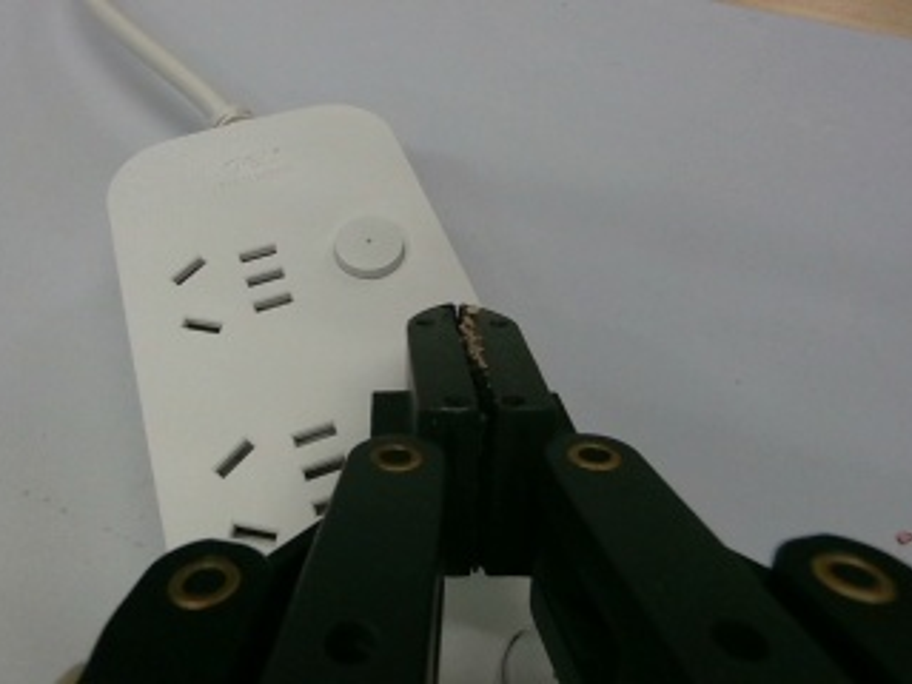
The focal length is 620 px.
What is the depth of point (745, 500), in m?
0.14
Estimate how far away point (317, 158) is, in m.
0.14
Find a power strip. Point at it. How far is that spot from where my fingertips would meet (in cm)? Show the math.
Where the fingertips would meet: at (452, 377), depth ~ 11.2 cm
Power strip: at (257, 329), depth ~ 12.0 cm
Forward = object depth - fingertip depth = 12.0 - 11.2 = 0.8 cm
Right of the fingertips ~ -3.7 cm
Down from the fingertips ~ -0.9 cm
Distance = sqrt(forward**2 + right**2 + down**2) = sqrt(0.8**2 + (-3.7)**2 + (-0.9)**2) = 3.9 cm
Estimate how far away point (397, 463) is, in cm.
7.6
